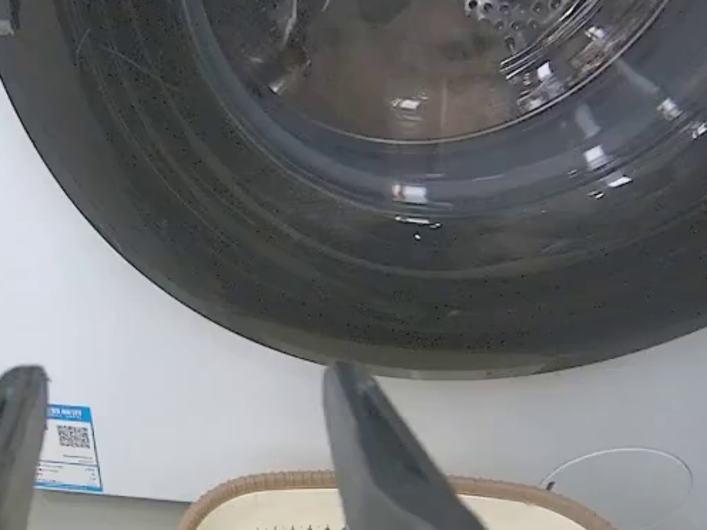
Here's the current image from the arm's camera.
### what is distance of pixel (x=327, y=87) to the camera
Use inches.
17.2 inches

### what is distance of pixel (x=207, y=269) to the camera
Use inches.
16.1 inches

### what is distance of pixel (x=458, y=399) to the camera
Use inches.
20.3 inches

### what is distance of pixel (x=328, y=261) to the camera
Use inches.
16.1 inches

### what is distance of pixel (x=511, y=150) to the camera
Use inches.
18.1 inches

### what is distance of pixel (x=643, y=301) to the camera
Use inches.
16.7 inches

